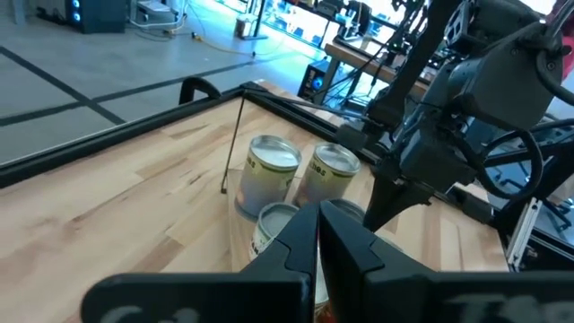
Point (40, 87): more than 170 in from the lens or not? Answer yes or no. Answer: No
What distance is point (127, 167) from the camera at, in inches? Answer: 18.0 in
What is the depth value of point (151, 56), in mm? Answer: 2978 mm
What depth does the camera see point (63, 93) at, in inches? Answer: 79.3 in
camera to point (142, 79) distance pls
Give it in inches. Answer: 100.0 in
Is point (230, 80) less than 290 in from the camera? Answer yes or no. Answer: Yes
